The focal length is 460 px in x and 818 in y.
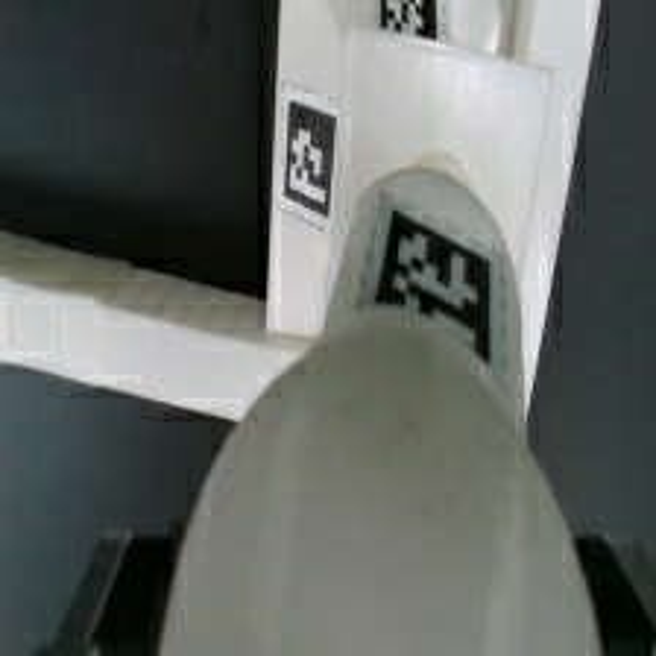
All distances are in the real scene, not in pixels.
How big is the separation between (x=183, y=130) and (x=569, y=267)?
0.548 ft

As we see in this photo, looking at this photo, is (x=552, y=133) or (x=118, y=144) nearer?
(x=552, y=133)

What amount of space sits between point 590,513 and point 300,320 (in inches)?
5.82

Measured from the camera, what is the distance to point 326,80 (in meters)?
0.173

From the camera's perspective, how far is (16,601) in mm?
252

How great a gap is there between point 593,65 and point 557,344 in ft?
0.217

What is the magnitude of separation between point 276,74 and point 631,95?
140 millimetres

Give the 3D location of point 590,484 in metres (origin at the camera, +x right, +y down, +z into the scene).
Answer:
(0.120, 0.043, 0.217)

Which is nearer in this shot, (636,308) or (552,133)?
(552,133)

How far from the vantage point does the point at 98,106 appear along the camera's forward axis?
7.72 inches

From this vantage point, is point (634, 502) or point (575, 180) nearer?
point (575, 180)

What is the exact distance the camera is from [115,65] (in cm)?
19.2

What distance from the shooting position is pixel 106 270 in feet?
0.657

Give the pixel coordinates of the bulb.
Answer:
[382, 440]

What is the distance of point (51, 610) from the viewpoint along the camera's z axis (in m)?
0.252

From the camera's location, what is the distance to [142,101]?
0.637 ft

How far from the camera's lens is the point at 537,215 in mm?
163

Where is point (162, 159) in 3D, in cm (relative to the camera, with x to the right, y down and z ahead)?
(-7.3, -3.9, 19.8)
